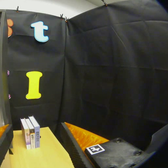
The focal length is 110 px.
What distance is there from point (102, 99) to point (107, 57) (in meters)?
0.35

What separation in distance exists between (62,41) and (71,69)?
0.34m

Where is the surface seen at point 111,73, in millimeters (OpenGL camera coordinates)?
(203, 84, -758)

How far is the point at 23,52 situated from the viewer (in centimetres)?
77.0

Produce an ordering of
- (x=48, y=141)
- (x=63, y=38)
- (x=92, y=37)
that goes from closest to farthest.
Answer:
(x=48, y=141) → (x=92, y=37) → (x=63, y=38)

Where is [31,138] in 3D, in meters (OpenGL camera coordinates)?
(-0.268, -0.385, -0.508)

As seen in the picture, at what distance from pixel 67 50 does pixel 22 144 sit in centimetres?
104.0

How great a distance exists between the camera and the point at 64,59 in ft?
3.46

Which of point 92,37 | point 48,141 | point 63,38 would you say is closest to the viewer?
point 48,141

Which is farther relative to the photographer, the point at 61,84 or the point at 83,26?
the point at 61,84

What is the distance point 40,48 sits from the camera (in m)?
0.87

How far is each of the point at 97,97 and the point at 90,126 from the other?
0.31 metres

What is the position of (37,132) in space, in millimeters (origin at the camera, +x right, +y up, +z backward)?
(-239, -333, -521)

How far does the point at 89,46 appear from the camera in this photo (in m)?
0.86

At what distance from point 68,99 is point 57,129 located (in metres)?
0.47

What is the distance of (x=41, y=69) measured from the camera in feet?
2.98

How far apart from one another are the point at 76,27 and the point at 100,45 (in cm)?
38.3

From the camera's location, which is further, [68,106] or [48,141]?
[68,106]

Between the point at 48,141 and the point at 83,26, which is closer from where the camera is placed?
the point at 48,141

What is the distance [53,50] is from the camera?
0.96 m

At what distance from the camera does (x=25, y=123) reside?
53.6cm

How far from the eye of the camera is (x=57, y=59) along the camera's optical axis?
3.290ft

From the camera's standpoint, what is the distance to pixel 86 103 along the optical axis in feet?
3.07
